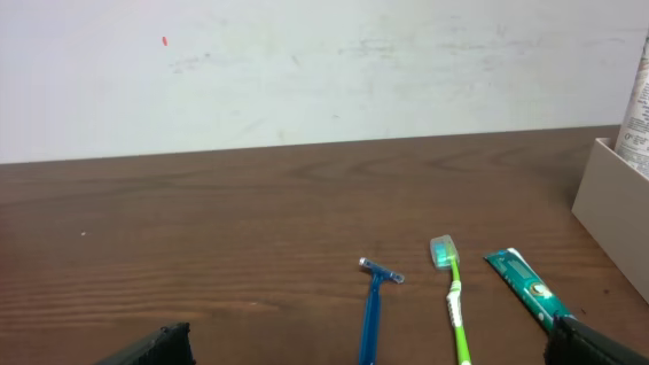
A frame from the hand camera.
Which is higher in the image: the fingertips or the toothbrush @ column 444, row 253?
the toothbrush @ column 444, row 253
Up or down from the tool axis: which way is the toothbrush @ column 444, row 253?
down
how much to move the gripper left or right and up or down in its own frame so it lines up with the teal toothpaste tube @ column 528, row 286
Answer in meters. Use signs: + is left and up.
-0.143, -0.128
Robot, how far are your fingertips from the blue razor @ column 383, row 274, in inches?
10.1
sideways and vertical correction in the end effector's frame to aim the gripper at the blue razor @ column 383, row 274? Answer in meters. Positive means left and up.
-0.021, -0.138
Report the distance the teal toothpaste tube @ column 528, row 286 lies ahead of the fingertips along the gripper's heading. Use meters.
0.185
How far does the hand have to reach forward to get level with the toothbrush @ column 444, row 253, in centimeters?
23.3
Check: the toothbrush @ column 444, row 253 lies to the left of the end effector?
no
